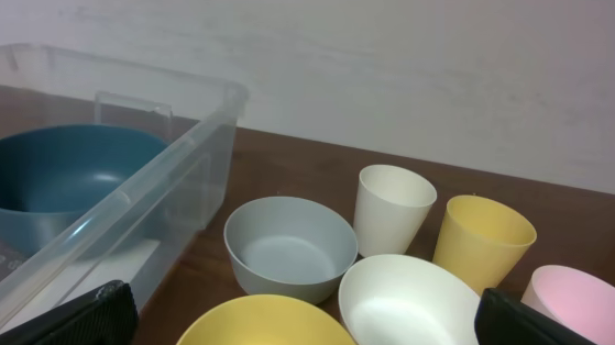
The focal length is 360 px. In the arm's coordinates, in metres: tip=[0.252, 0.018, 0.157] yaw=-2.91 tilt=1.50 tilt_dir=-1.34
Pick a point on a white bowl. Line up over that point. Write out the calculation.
White bowl: pixel (409, 304)
Spot straight below the gripper: below the picture
Offset right in the picture ≈ 0.112 m
Offset up in the picture ≈ 0.162 m
Picture right, in the arm's axes = (cos(yaw), sin(yaw)) = (cos(-2.91), sin(-2.91)) = (-0.973, -0.230)
Picture up, in the arm's axes = (-sin(yaw), cos(yaw)) = (0.230, -0.973)
Move = offset right × picture right + offset up × picture up = 0.112 × (-0.973, -0.230) + 0.162 × (0.230, -0.973) = (-0.072, -0.183) m
New position = tip + move = (0.252, 0.018) + (-0.072, -0.183) = (0.180, -0.165) m
Length of the move = √((-0.072)² + (-0.183)²) = 0.197 m
Lined up before moving (within 0.02 m)? 0.197 ≥ 0.02, so no
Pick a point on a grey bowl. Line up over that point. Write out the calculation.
Grey bowl: pixel (289, 238)
Spot straight below the gripper: below the picture
Offset right in the picture ≈ 0.001 m
Offset up in the picture ≈ 0.238 m
Picture right, in the arm's axes = (cos(yaw), sin(yaw)) = (cos(-2.91), sin(-2.91)) = (-0.973, -0.230)
Picture up, in the arm's axes = (-sin(yaw), cos(yaw)) = (0.230, -0.973)
Move = offset right × picture right + offset up × picture up = 0.001 × (-0.973, -0.230) + 0.238 × (0.230, -0.973) = (0.054, -0.232) m
New position = tip + move = (0.252, 0.018) + (0.054, -0.232) = (0.306, -0.214) m
Length of the move = √(0.054² + (-0.232)²) = 0.238 m
Lined up before moving (within 0.02 m)? 0.238 ≥ 0.02, so no
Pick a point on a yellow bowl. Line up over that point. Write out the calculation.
Yellow bowl: pixel (265, 340)
Spot straight below the gripper: below the picture
Offset right in the picture ≈ -0.013 m
Offset up in the picture ≈ 0.108 m
Picture right, in the arm's axes = (cos(yaw), sin(yaw)) = (cos(-2.91), sin(-2.91)) = (-0.973, -0.230)
Picture up, in the arm's axes = (-sin(yaw), cos(yaw)) = (0.230, -0.973)
Move = offset right × picture right + offset up × picture up = -0.013 × (-0.973, -0.230) + 0.108 × (0.230, -0.973) = (0.037, -0.102) m
New position = tip + move = (0.252, 0.018) + (0.037, -0.102) = (0.289, -0.084) m
Length of the move = √(0.037² + (-0.102)²) = 0.109 m
Lined up before moving (within 0.02 m)? 0.109 ≥ 0.02, so no
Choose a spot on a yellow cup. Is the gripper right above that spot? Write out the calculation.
Yellow cup: pixel (483, 242)
Spot straight below the gripper: below the picture
Offset right in the picture ≈ 0.158 m
Offset up in the picture ≈ 0.168 m
Picture right, in the arm's axes = (cos(yaw), sin(yaw)) = (cos(-2.91), sin(-2.91)) = (-0.973, -0.230)
Picture up, in the arm's axes = (-sin(yaw), cos(yaw)) = (0.230, -0.973)
Move = offset right × picture right + offset up × picture up = 0.158 × (-0.973, -0.230) + 0.168 × (0.230, -0.973) = (-0.115, -0.200) m
New position = tip + move = (0.252, 0.018) + (-0.115, -0.200) = (0.137, -0.182) m
Length of the move = √((-0.115)² + (-0.200)²) = 0.231 m
Lined up (within 0.02 m)? 0.231 ≥ 0.02, so no
